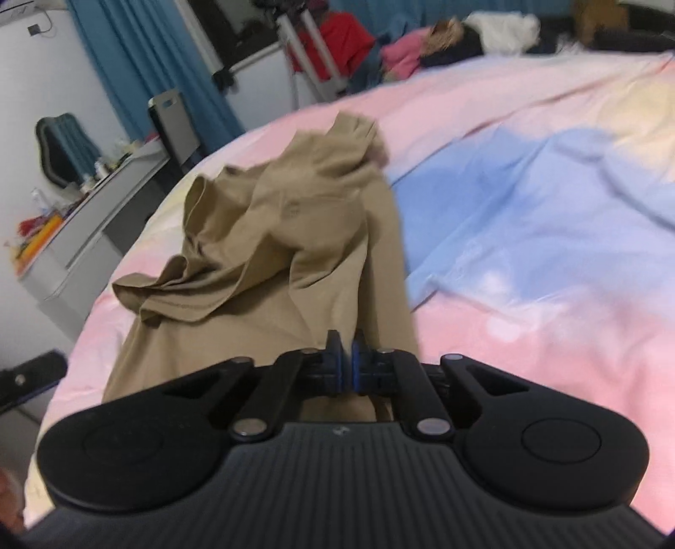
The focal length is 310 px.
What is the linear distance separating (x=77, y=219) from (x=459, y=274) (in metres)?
1.351

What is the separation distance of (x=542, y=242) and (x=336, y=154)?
202 mm

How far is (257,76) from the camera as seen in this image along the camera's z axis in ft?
4.775

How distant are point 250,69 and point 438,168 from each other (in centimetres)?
160.3

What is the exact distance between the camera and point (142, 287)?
0.228m

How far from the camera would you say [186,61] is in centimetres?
128.4

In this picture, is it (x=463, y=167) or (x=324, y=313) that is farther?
(x=463, y=167)

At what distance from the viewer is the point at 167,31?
1.142 metres

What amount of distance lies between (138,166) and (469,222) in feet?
5.193

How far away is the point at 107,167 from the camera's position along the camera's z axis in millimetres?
1305

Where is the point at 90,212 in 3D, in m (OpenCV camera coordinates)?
(-1.044, -0.221, 0.978)

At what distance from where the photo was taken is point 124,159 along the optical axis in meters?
1.312

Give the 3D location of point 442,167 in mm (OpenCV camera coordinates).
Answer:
(100, -100, 299)

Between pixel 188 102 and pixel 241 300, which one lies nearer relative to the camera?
pixel 241 300

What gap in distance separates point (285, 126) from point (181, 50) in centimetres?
136.3

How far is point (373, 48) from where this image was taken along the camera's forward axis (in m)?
1.112

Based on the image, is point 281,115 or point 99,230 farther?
point 281,115

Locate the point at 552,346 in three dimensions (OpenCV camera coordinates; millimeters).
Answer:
(118, 45, 145)

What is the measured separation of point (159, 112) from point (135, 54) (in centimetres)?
75.2

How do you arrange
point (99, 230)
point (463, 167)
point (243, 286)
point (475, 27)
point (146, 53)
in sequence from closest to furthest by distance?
1. point (243, 286)
2. point (463, 167)
3. point (475, 27)
4. point (99, 230)
5. point (146, 53)

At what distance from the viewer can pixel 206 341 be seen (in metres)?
0.197

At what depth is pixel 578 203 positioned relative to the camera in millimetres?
204

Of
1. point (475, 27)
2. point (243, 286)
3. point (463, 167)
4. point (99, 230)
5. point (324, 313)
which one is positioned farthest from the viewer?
point (99, 230)
